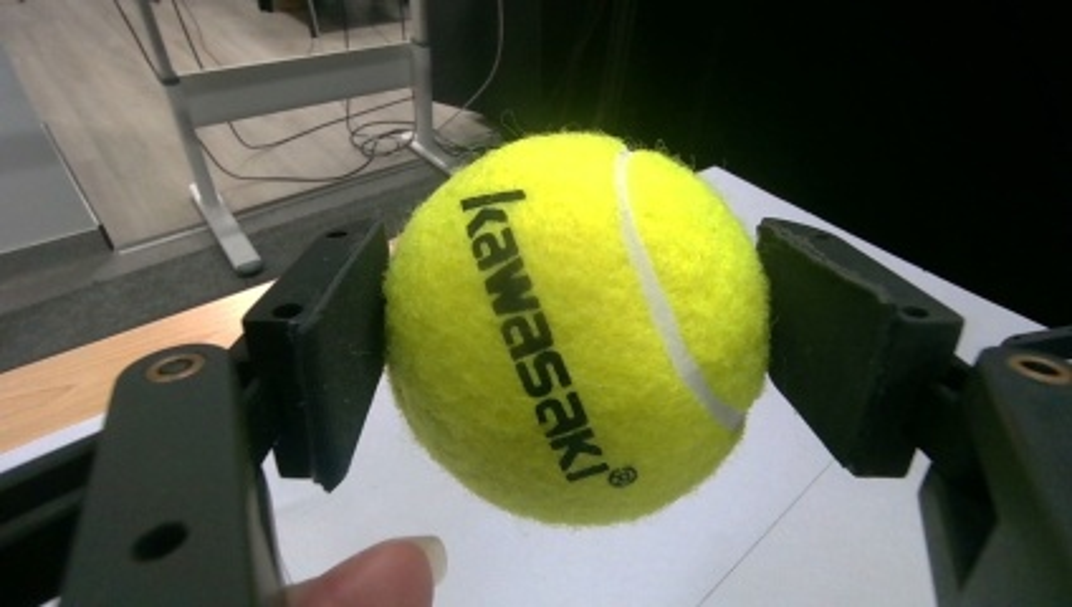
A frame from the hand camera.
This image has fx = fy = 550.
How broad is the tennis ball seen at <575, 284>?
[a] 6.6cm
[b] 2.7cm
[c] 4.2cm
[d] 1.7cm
a
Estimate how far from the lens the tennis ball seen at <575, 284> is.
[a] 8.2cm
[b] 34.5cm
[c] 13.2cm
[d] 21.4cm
a
